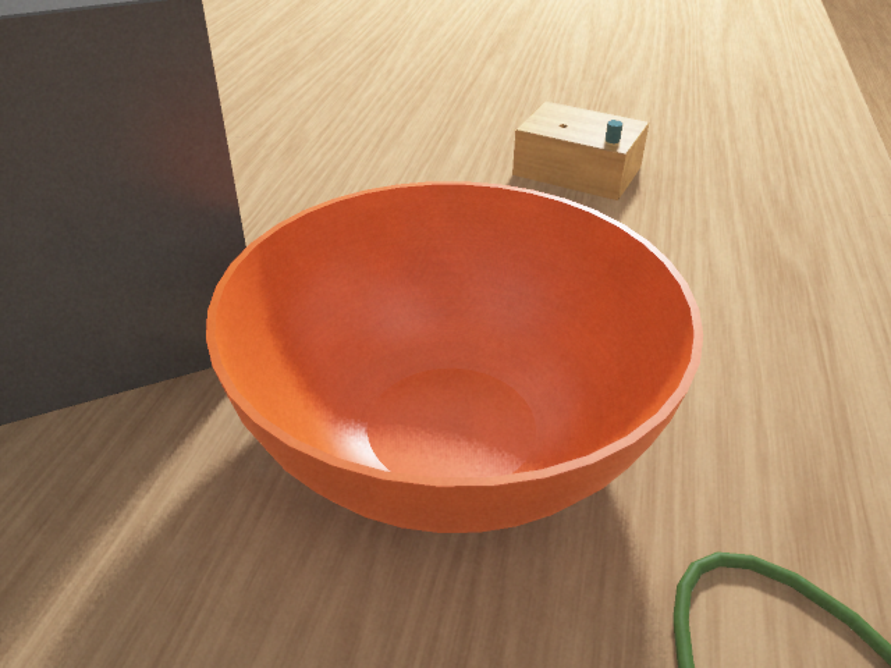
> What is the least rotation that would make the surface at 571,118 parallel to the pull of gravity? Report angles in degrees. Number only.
89
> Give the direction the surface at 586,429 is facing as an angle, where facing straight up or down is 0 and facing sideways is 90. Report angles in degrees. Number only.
40
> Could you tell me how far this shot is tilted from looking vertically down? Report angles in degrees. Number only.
51
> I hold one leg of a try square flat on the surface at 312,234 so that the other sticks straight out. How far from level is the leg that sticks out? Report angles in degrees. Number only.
10
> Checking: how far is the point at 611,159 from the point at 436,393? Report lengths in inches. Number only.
8.1
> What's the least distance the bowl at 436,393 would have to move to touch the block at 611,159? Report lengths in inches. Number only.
5.4
